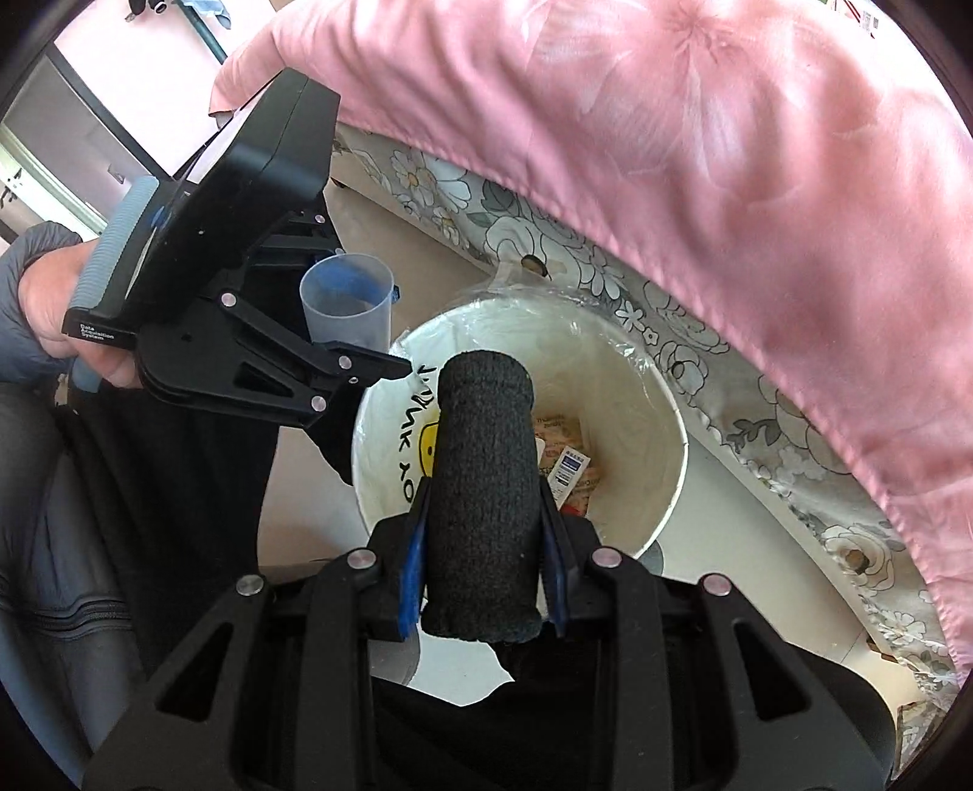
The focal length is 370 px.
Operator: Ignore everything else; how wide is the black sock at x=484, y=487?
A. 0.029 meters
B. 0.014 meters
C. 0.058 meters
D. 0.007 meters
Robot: A
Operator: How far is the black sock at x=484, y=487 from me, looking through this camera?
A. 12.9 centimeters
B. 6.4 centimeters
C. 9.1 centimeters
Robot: C
